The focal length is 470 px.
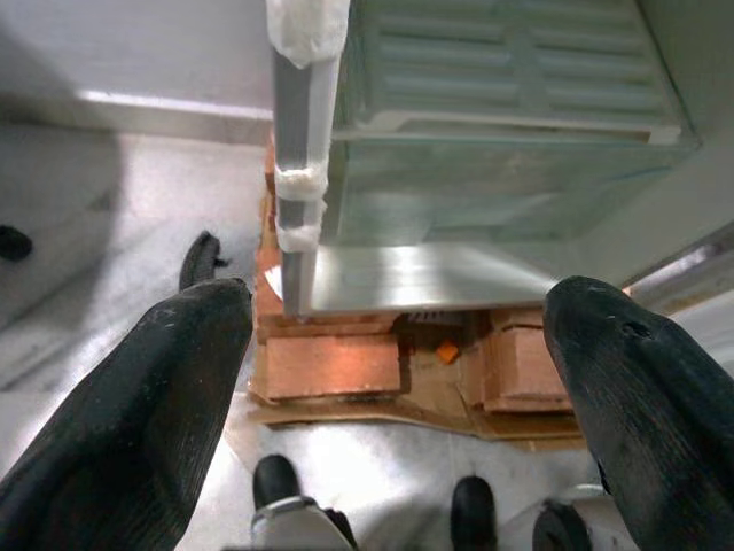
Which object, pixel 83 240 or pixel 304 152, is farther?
pixel 83 240

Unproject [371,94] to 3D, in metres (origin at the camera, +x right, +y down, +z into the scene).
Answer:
(0.002, -0.146, 0.374)

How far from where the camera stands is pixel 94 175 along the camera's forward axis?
81.6 centimetres

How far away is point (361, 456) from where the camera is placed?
723 millimetres

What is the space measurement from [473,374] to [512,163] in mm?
404

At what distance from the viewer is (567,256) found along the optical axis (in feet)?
2.039

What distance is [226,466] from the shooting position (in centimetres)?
68.9

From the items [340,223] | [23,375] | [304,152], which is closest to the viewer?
[304,152]

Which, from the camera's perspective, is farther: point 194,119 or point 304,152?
point 194,119

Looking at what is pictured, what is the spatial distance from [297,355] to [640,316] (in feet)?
2.117

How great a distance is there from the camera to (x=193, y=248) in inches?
30.99

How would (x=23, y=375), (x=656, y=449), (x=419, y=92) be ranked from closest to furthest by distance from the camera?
(x=656, y=449), (x=419, y=92), (x=23, y=375)

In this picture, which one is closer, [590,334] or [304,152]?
[590,334]

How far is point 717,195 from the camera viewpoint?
1.408 ft

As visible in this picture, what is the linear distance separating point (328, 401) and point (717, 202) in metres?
0.544

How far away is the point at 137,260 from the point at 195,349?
2.586 feet

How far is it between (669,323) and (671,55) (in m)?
0.488

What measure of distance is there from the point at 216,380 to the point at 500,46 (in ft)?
1.376

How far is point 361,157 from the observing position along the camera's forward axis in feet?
1.344

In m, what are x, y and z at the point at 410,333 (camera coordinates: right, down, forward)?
(0.069, 0.095, 0.789)

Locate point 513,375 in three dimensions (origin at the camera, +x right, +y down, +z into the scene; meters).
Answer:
(0.196, 0.134, 0.633)

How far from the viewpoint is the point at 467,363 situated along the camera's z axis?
0.768 metres

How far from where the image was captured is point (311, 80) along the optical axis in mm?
213
